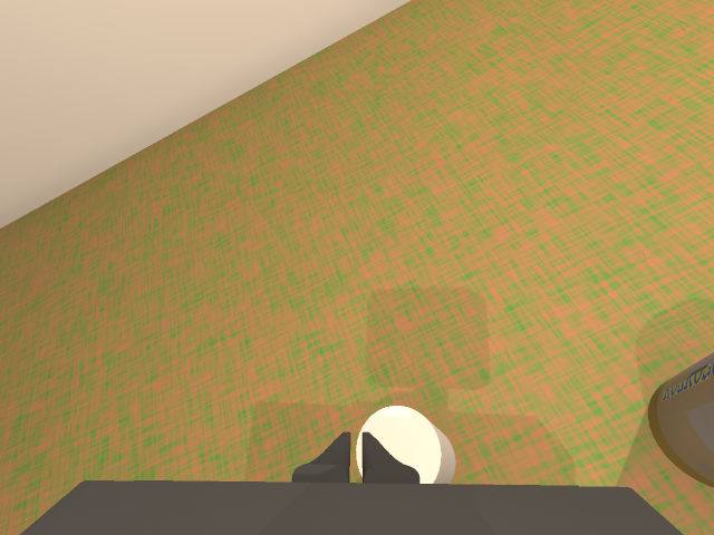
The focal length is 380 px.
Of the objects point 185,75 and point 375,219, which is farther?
point 185,75

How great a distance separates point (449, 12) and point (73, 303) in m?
0.563

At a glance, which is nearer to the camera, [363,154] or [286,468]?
[286,468]

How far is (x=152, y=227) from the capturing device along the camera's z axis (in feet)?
1.458

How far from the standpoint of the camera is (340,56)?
0.494 m

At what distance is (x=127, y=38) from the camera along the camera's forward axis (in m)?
0.435

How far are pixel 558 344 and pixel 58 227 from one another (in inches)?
23.90

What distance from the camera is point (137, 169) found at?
517mm

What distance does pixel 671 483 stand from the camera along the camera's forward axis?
0.651ft

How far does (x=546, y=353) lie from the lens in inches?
9.72

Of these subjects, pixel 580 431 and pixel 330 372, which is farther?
pixel 330 372

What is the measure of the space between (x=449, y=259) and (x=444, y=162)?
105 millimetres

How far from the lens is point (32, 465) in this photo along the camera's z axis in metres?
0.334

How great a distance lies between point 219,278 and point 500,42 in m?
0.389

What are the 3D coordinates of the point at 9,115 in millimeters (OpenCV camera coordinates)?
(-420, -184, 454)

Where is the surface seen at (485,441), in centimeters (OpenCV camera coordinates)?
(8.0, 10.9, 23.4)

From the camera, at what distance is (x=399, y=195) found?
0.350 m
